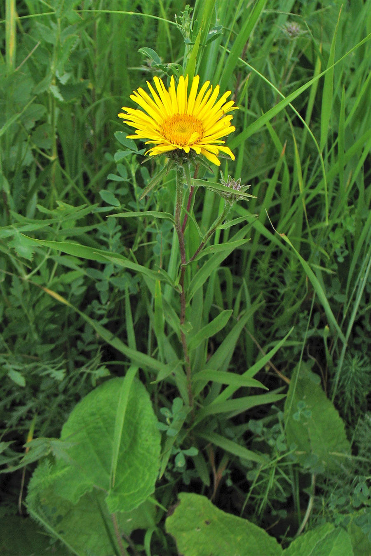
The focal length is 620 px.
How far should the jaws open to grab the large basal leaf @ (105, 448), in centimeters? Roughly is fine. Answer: 6
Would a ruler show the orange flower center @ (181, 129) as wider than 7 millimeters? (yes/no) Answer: yes
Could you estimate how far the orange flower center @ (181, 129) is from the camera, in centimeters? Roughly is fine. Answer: 26
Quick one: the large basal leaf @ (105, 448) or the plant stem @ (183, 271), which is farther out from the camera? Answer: large basal leaf
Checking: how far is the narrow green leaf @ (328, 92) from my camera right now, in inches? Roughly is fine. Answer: 13
